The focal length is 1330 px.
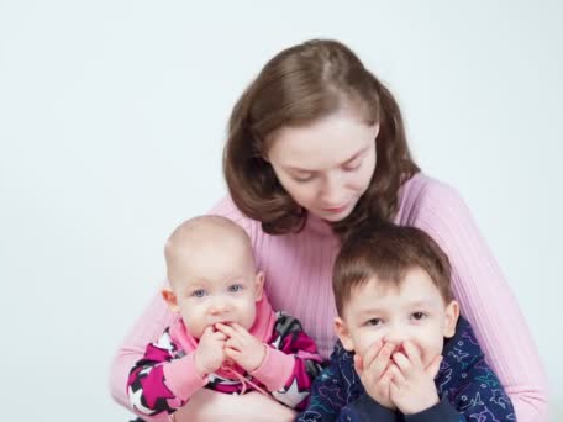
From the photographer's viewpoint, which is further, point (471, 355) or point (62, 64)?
point (62, 64)

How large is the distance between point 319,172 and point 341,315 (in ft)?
1.16

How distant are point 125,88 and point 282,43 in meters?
0.73

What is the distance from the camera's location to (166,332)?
3.61 metres

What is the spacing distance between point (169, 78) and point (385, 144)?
8.28 ft

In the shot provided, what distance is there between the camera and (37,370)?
5252 mm

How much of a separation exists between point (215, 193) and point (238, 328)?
2.31 m

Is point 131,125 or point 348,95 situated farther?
point 131,125

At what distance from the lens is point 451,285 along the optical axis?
11.0 ft

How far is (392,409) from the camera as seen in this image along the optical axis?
3133mm

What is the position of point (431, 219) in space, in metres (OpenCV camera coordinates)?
(0.40, 0.02, 3.50)

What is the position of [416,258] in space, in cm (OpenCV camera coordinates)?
(32, 11, 313)

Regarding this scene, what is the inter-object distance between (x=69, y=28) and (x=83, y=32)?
0.07 m

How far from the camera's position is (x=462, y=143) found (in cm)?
564

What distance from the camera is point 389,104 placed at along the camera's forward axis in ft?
11.4

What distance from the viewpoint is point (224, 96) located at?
580cm

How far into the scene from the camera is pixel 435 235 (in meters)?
3.46

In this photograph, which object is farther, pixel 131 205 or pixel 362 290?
pixel 131 205

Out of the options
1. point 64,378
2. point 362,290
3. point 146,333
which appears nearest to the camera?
point 362,290

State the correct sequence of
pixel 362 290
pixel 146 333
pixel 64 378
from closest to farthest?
pixel 362 290, pixel 146 333, pixel 64 378

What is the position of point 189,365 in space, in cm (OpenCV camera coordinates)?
(-23, 39, 334)

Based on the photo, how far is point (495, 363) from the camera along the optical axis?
3366 mm

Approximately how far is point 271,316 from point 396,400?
609 mm
